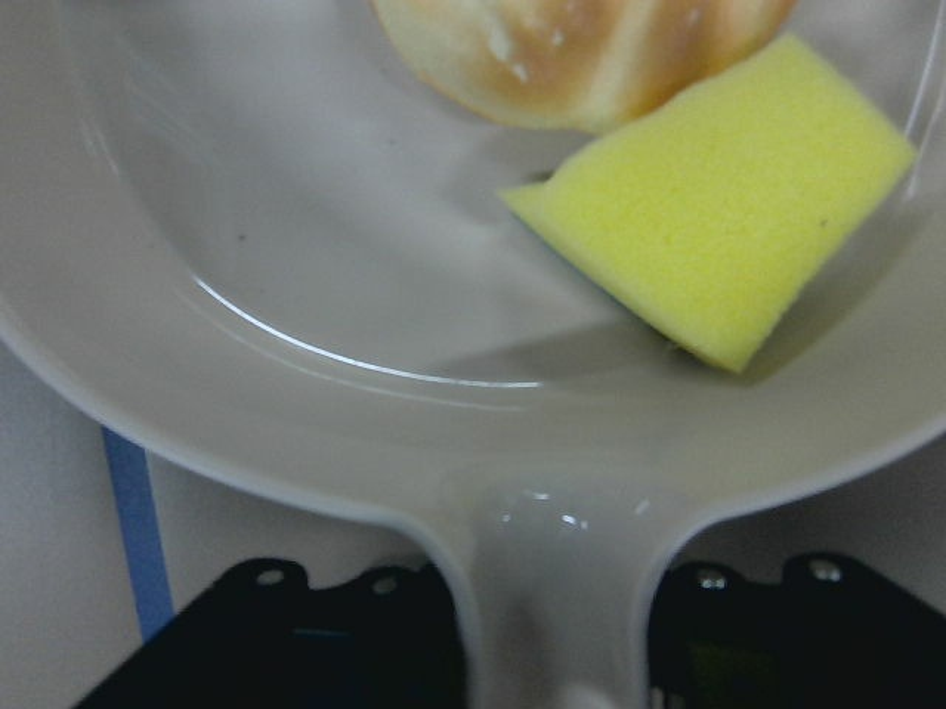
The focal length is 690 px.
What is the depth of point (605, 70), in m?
0.143
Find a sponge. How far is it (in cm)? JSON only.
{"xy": [704, 210], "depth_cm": 14.0}
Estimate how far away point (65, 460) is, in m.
0.176
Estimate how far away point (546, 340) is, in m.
0.174
